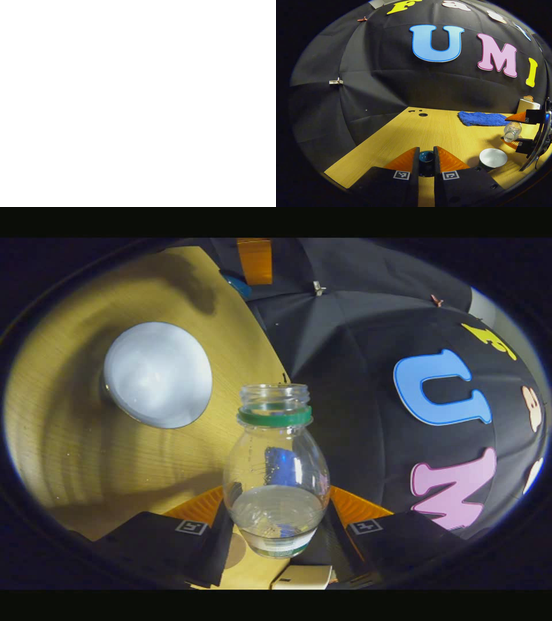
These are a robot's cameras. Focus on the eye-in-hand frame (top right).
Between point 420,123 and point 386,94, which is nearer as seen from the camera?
point 420,123

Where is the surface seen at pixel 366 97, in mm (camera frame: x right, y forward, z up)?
(-336, 599, 46)

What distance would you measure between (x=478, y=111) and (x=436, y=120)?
0.339m

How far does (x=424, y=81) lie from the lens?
55.1 centimetres

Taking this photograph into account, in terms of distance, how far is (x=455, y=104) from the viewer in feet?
1.862

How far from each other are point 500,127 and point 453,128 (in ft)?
0.934

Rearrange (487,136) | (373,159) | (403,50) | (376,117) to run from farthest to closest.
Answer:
(376,117) → (403,50) → (487,136) → (373,159)

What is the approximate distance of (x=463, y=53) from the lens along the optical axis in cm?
40.5

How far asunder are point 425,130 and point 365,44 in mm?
767

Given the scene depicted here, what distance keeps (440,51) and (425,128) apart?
1.543ft

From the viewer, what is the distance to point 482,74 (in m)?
0.422

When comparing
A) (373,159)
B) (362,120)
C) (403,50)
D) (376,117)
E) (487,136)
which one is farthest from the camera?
(376,117)

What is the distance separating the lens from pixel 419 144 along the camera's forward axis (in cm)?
28.2

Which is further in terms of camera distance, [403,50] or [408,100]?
[408,100]

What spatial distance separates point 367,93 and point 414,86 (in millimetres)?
335

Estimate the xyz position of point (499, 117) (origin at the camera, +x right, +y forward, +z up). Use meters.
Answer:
(0.506, 0.377, -0.100)

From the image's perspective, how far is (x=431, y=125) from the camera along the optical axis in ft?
1.382

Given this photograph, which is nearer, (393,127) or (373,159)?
(373,159)

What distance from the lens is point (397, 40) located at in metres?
0.459

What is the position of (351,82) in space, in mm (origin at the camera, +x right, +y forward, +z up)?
(-427, 511, 159)

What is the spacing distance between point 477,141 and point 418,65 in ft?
1.749

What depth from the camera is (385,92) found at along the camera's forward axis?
2.084ft

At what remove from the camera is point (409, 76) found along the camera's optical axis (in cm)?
56.2
